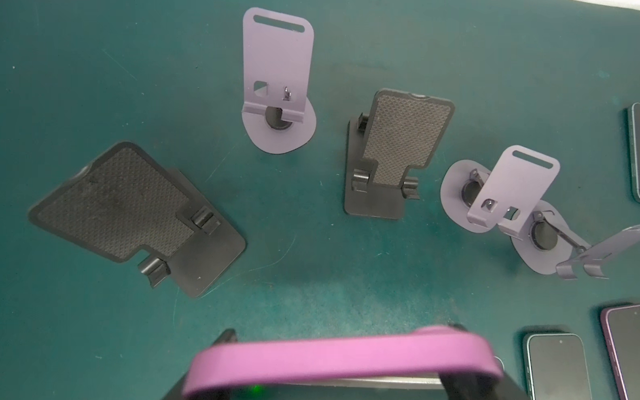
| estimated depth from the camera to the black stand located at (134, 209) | 20.3cm |
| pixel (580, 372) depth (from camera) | 29.1cm |
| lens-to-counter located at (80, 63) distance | 32.0cm |
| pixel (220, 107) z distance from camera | 32.3cm |
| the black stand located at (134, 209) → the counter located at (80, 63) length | 23.4cm |
